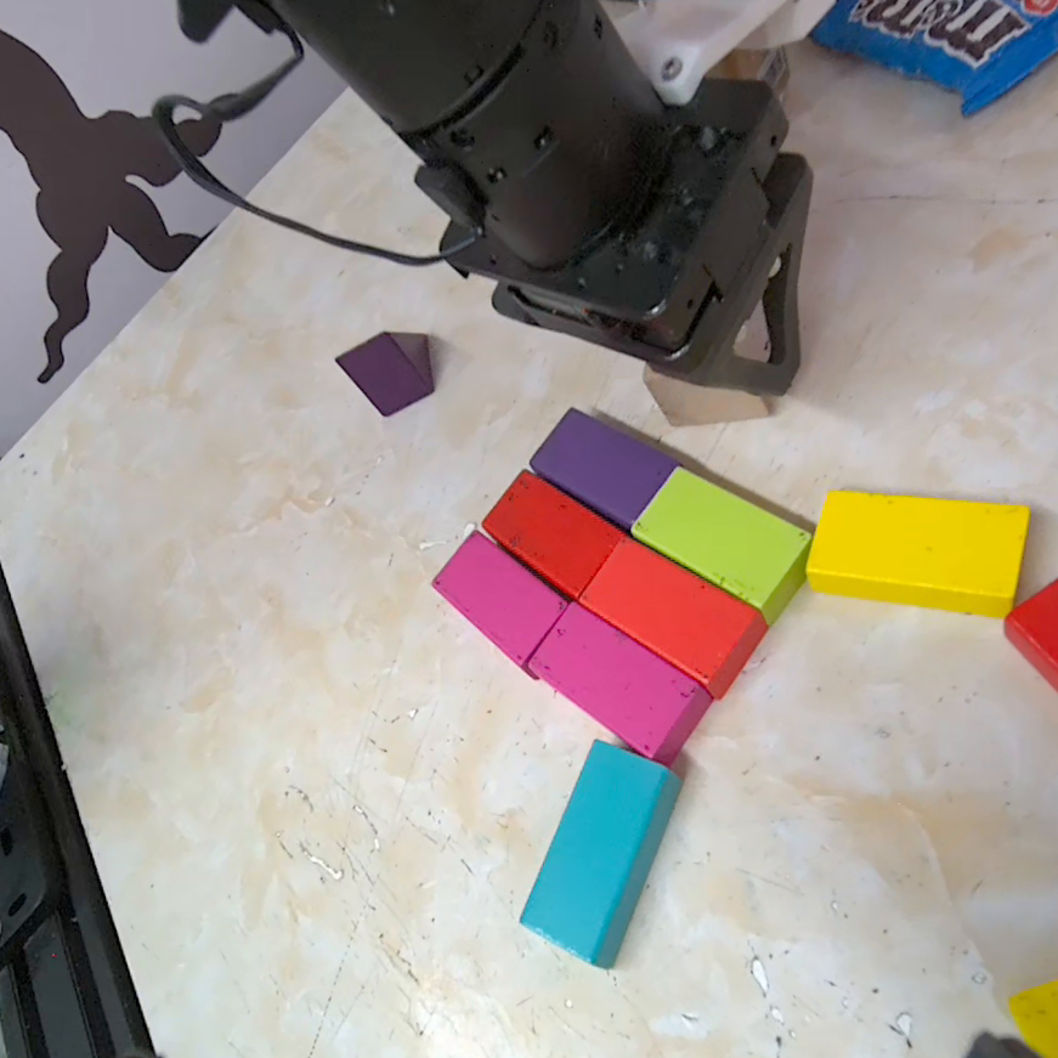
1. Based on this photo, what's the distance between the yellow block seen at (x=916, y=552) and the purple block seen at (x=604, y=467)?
0.121 metres
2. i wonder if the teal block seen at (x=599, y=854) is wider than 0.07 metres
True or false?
false
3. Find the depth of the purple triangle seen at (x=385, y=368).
0.391 metres
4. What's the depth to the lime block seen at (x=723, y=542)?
0.287 metres
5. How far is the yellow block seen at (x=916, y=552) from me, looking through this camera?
0.256 metres
